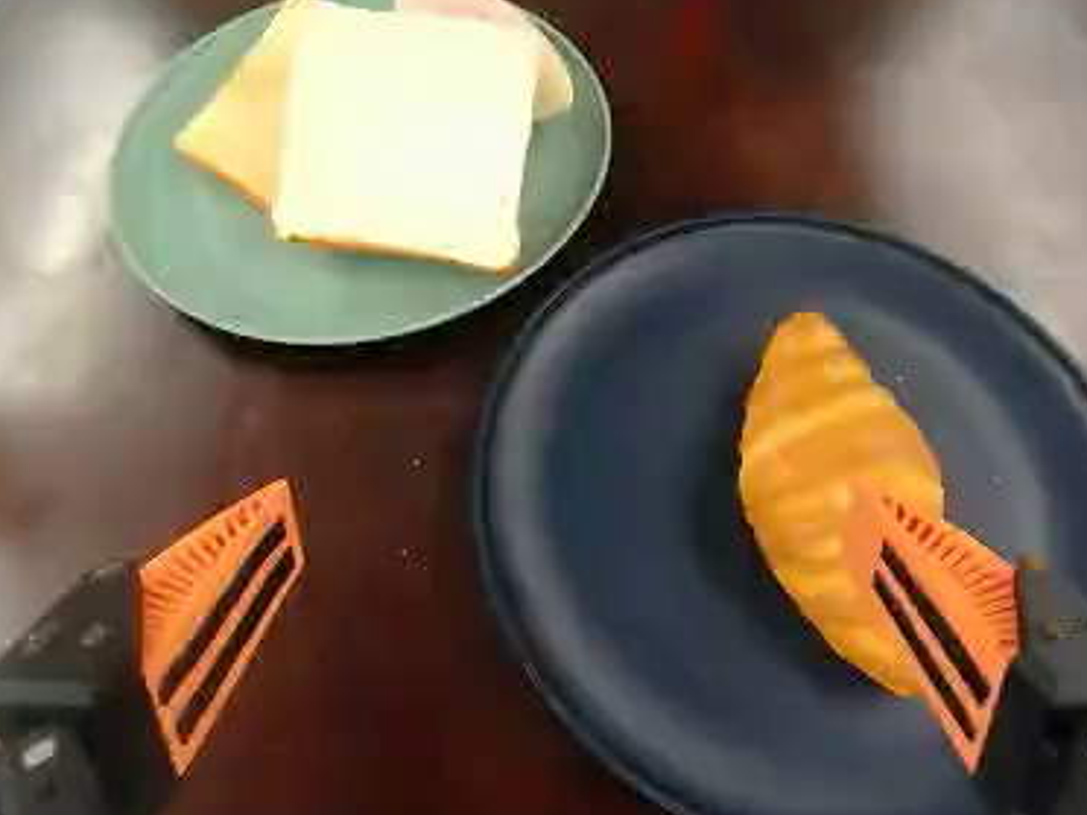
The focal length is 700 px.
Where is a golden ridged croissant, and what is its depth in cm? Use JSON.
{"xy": [825, 425], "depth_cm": 24.9}
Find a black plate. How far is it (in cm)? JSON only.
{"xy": [644, 614], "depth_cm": 25.4}
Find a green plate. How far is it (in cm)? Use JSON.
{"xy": [197, 240], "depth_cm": 34.5}
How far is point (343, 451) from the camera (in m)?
0.29
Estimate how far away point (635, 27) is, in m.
0.43
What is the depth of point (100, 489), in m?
0.29
